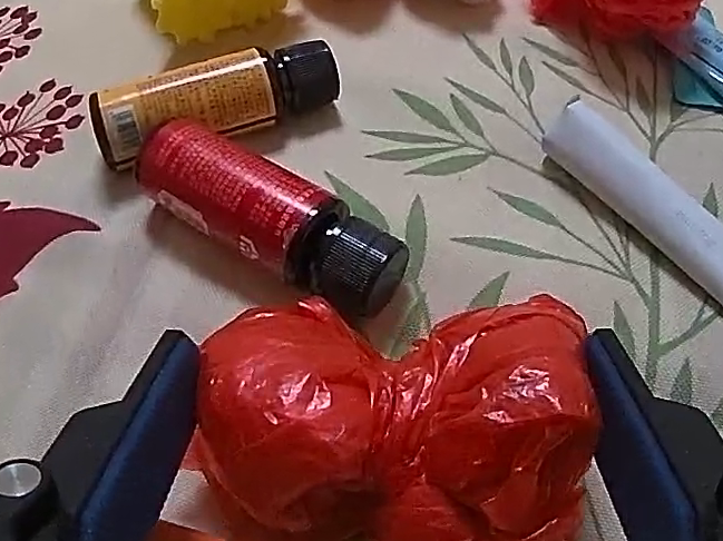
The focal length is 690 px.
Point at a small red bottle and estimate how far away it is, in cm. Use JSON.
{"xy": [286, 223], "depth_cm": 15.0}
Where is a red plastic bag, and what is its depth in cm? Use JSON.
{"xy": [453, 454], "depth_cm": 9.8}
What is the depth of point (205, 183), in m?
0.158
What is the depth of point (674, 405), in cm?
8.9
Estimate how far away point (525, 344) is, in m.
0.109
